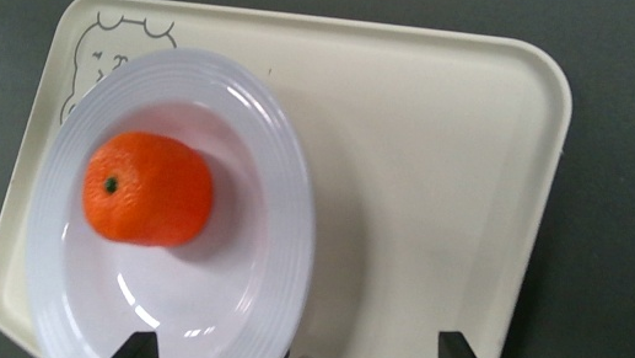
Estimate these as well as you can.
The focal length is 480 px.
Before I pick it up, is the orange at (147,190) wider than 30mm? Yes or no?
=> Yes
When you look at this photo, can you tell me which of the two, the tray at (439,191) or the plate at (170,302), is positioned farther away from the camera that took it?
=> My answer is the plate.
